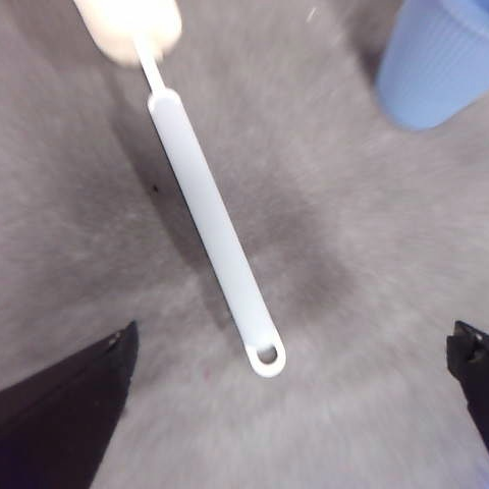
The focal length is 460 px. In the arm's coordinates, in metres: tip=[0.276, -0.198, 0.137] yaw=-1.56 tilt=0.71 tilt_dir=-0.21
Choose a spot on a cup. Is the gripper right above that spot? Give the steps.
Cup: pixel (463, 51)
Spot straight below the gripper: (255, 370)
Error right in the image: about 0.094 m
Error up in the image: about 0.149 m
Image right, in the arm's axes = (cos(yaw), sin(yaw)) = (cos(-1.56), sin(-1.56)) = (0.011, -1.000)
Image up, in the arm's axes = (-sin(yaw), cos(yaw)) = (1.000, 0.011)
Move = error right * image right + error up * image up = 0.094 * (0.011, -1.000) + 0.149 * (1.000, 0.011) = (0.150, -0.092) m
New position = tip + move = (0.276, -0.198) + (0.150, -0.092) = (0.426, -0.290) m
Length of the move = sqrt(0.150^2 + (-0.092)^2) = 0.176 m
Lined up (within 0.02 m)? 0.176 >= 0.02, so no
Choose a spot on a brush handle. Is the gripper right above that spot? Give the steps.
Brush handle: pixel (211, 229)
Spot straight below the gripper: (255, 370)
Error right in the image: about -0.027 m
Error up in the image: about 0.072 m
Image right, in the arm's axes = (cos(yaw), sin(yaw)) = (cos(-1.56), sin(-1.56)) = (0.011, -1.000)
Image up, in the arm's axes = (-sin(yaw), cos(yaw)) = (1.000, 0.011)
Move = error right * image right + error up * image up = -0.027 * (0.011, -1.000) + 0.072 * (1.000, 0.011) = (0.072, 0.028) m
New position = tip + move = (0.276, -0.198) + (0.072, 0.028) = (0.348, -0.170) m
Length of the move = sqrt(0.072^2 + 0.028^2) = 0.077 m
Lined up (within 0.02 m)? 0.077 >= 0.02, so no
